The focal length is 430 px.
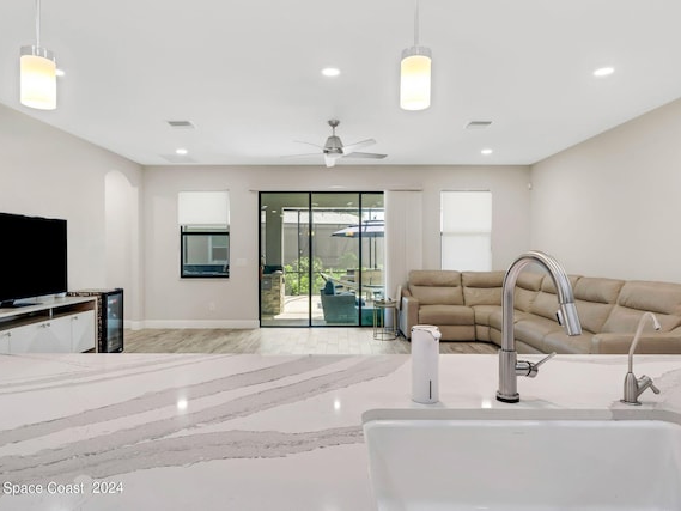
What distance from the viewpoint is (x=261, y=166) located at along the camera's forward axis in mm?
6807

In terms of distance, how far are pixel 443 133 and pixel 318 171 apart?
93.5 inches

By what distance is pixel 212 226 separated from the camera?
6.88 metres

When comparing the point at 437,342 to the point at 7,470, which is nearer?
the point at 7,470

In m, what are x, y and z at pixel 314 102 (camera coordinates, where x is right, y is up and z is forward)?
(-0.24, 1.40, 3.90)

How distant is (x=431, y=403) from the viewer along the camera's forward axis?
1027mm

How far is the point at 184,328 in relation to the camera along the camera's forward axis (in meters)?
6.78

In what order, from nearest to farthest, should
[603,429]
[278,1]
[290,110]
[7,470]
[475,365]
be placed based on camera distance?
[7,470], [603,429], [475,365], [278,1], [290,110]

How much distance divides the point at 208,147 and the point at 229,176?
1.19m

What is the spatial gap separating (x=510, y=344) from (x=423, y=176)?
19.8 feet

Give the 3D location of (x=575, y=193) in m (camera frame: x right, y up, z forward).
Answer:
(3.04, 0.81, 5.57)

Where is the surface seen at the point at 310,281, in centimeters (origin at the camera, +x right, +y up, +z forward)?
(-49, -43, 693)

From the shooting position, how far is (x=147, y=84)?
3487 millimetres

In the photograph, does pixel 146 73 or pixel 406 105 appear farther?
pixel 146 73

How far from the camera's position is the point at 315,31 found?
2673 mm

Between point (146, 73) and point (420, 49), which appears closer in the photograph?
point (420, 49)

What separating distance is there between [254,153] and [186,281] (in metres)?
2.40

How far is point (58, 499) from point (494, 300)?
20.6 feet

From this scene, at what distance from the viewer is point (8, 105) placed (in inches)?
158

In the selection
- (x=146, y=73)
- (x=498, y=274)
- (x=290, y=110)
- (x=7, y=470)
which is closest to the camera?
(x=7, y=470)

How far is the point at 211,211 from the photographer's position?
22.5 ft

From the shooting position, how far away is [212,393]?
3.66 ft

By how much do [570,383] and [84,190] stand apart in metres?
5.63
